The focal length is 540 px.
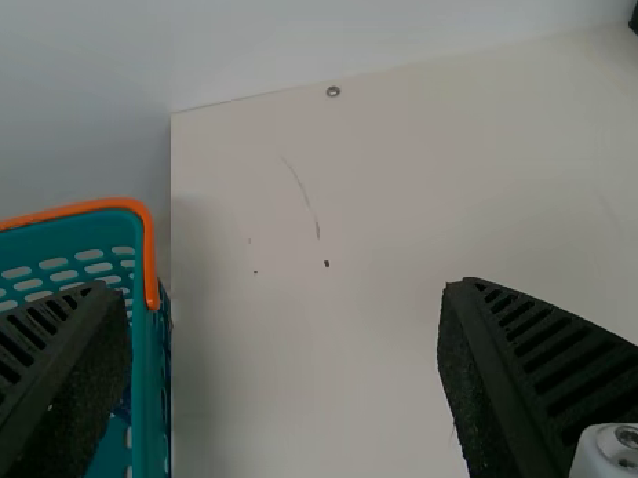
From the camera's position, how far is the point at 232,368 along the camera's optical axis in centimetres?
39.1

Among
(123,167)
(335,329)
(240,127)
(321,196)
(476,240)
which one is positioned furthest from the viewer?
(123,167)

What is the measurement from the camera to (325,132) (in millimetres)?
517

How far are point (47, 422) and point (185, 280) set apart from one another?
0.365m

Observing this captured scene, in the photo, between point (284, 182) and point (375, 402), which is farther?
point (284, 182)

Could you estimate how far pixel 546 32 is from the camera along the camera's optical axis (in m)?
0.552

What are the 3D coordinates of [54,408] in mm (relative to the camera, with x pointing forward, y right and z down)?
(84, -42, 27)

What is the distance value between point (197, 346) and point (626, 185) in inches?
14.42

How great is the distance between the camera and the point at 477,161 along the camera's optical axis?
47.2 centimetres

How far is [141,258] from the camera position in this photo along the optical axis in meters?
0.377

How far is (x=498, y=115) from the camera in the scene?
0.501 metres

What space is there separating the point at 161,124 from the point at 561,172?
0.398 m

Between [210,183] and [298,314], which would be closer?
[298,314]

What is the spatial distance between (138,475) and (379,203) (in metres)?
0.278

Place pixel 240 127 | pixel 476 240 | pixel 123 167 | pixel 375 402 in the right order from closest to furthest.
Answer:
pixel 375 402, pixel 476 240, pixel 240 127, pixel 123 167

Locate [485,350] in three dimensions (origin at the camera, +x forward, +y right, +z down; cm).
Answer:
(9.6, 3.0, 2.0)

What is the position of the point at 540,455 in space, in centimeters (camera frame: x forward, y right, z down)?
(7.4, 3.1, 3.0)

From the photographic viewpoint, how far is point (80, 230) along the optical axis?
0.454 metres

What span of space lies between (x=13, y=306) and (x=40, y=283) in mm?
42

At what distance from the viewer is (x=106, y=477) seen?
1.616 feet

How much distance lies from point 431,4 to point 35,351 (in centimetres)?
50.8

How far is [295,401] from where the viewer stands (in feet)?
1.215

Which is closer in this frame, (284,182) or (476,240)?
(476,240)
